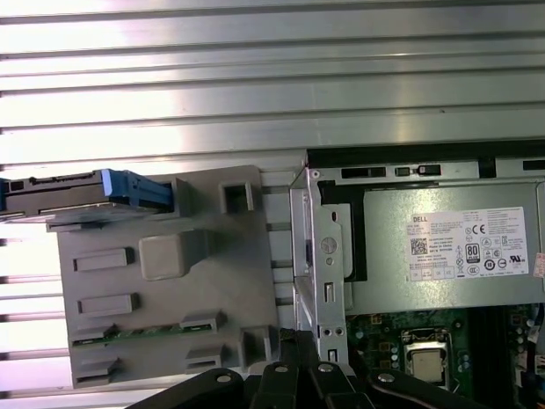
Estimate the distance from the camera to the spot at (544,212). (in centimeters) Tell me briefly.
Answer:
Depth: 21.6 cm.
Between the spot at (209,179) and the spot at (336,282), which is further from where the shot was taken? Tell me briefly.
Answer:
The spot at (209,179), by depth.
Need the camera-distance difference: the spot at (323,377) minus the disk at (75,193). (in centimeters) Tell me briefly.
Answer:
Approximately -11.1 cm.
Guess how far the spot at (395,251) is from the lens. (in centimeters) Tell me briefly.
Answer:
Approximately 21.4 cm.
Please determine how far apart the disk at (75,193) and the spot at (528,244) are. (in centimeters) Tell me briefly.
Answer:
I'd say 28.6 cm.
